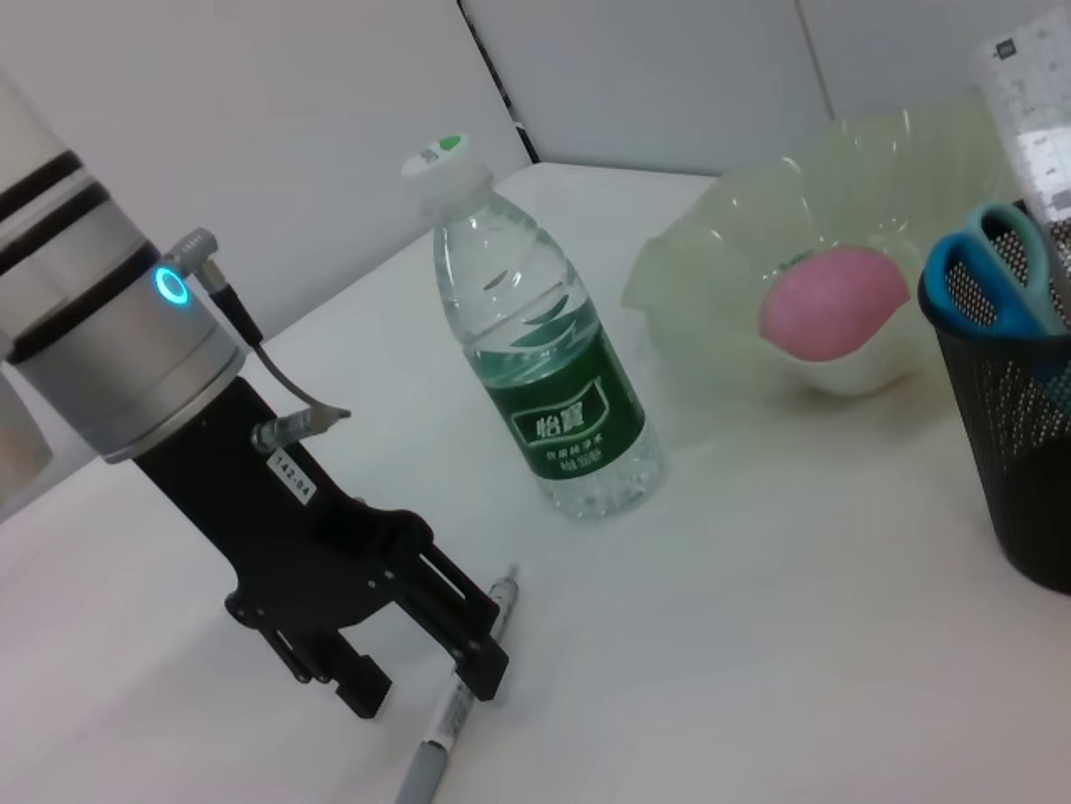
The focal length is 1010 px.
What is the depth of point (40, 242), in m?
0.293
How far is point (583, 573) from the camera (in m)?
0.439
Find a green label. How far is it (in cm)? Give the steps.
Pixel: (553, 386)
Opposite edges: (518, 441), (628, 385)
Apparent size = √((628 − 518)² + (441 − 385)²) = 123 px
Actual size ≈ 5.4 cm
Depth = focal length × actual size / apparent size = 1010 × 5.4 / 123 = 44.3 cm
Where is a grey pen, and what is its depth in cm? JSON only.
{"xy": [449, 721], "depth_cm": 39.2}
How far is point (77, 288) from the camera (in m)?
0.299
